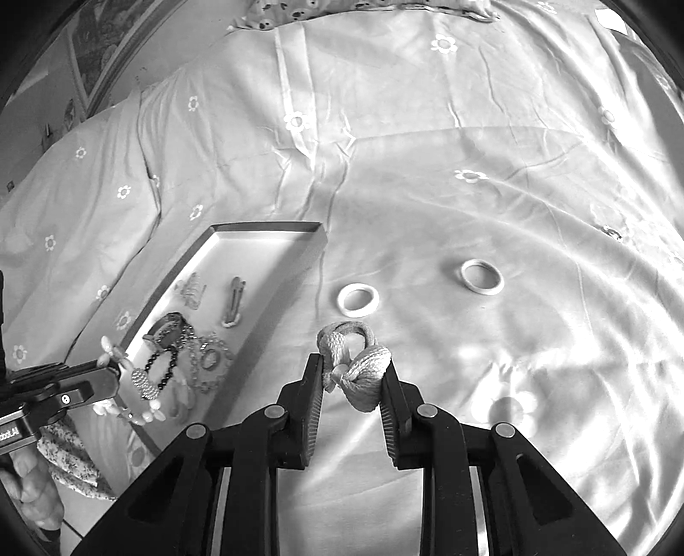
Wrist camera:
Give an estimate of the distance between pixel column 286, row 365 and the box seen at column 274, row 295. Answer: 0.062 metres
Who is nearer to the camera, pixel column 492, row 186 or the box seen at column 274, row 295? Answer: the box seen at column 274, row 295
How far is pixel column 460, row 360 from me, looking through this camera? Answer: 0.167 metres
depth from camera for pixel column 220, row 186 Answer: 0.520 metres
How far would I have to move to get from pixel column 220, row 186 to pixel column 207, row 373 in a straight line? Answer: 0.471 metres
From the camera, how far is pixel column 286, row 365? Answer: 0.205 metres
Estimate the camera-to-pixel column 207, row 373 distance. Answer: 0.217 metres
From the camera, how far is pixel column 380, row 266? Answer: 0.260 metres
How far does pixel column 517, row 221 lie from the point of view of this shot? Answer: 0.229 metres
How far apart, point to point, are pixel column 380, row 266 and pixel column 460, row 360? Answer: 0.127 metres
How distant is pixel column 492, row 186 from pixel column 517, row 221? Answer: 0.079 metres
